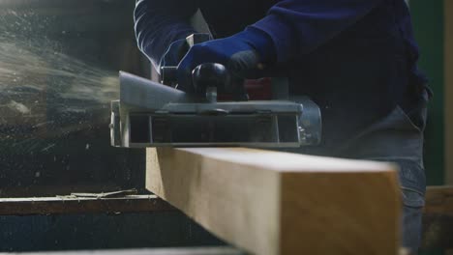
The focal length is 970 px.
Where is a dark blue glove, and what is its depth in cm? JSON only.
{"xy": [228, 56], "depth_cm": 171.6}
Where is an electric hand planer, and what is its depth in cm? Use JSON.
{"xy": [209, 114], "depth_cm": 164.6}
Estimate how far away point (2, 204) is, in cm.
212.9
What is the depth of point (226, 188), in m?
1.256
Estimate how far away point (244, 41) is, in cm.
175.2
